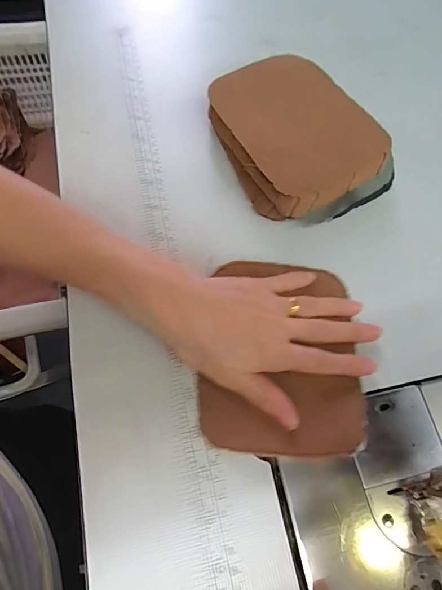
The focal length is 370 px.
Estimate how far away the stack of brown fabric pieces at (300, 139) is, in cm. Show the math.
Edge pixels: (264, 59), (341, 215)
Physical span ≈ 15.4 cm
Span in pixels = sqrt((341 - 264)^2 + (215 - 59)^2) = 174 px
Depth = focal length * physical span / span in pixels = 370 * 15.4 / 174 = 32.7 cm
